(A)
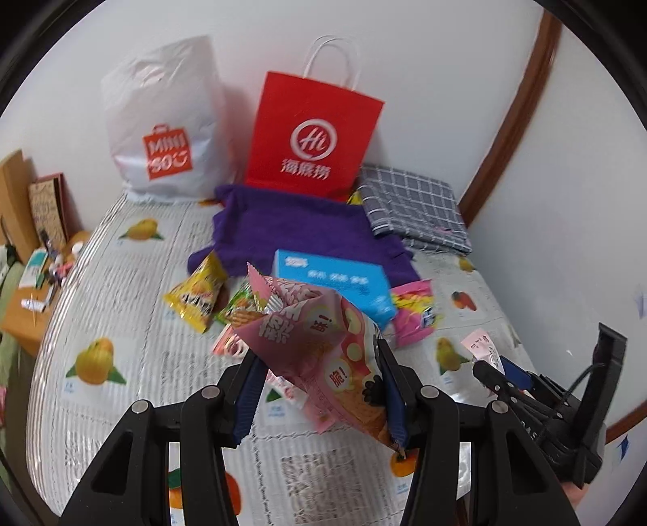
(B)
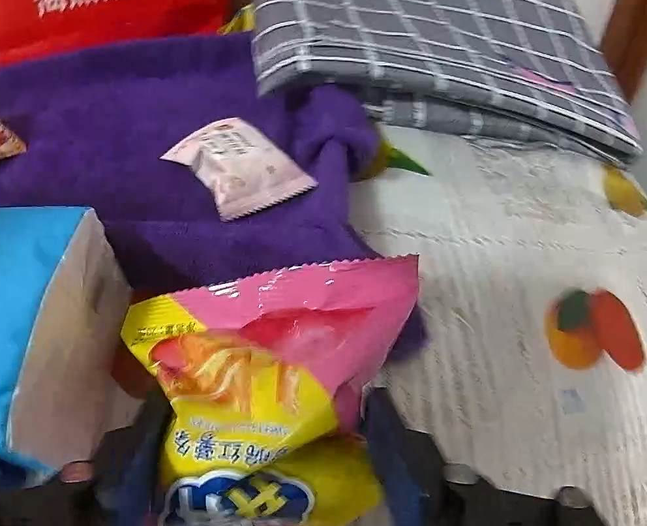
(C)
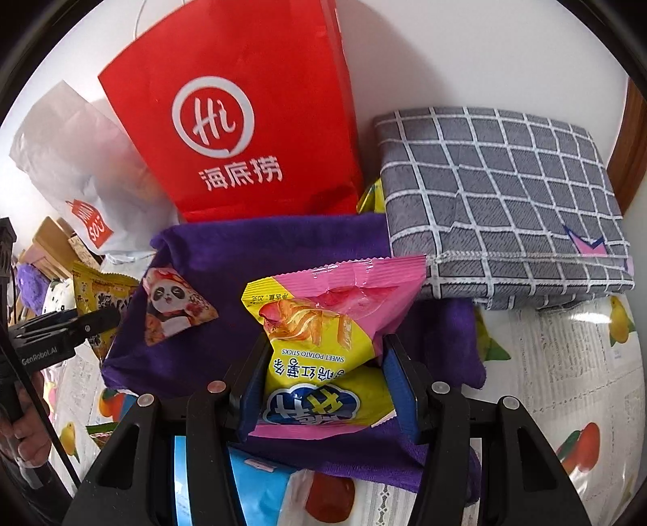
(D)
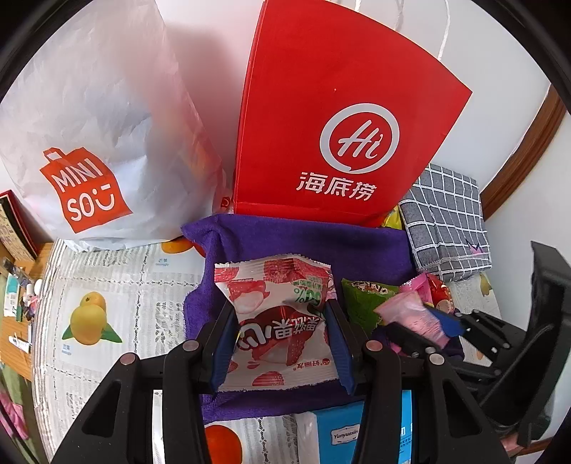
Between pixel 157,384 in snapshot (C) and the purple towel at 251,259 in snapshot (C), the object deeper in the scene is the purple towel at 251,259 in snapshot (C).
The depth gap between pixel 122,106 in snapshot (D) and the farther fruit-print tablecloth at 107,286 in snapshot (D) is 10.4 cm.
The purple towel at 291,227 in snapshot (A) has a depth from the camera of 45.1 cm.
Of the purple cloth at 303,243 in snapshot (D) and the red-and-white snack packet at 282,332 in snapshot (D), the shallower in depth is the red-and-white snack packet.
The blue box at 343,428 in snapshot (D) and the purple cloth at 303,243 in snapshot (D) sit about 21.3 cm from each other.
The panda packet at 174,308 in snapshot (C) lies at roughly 20.4 cm from the camera.
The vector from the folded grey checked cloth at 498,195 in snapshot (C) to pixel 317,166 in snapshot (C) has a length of 17.2 cm.
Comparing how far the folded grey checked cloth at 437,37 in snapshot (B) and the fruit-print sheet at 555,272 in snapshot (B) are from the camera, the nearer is the fruit-print sheet.
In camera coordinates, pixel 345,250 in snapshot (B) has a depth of 14.5 cm.
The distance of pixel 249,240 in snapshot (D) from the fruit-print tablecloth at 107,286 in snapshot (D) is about 18.5 cm.
